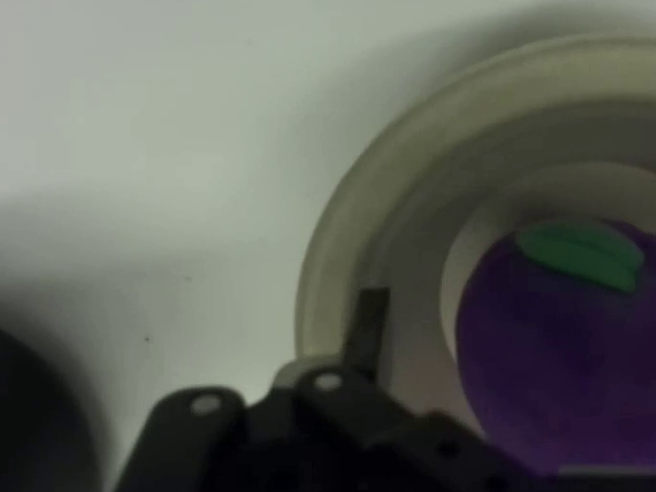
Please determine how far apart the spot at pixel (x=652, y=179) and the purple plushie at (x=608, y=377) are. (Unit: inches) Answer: Roughly 2.7 in
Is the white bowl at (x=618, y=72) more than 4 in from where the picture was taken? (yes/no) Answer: Yes
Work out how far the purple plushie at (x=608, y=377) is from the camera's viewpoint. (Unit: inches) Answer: Roughly 5.6 in
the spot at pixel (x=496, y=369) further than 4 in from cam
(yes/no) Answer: Yes
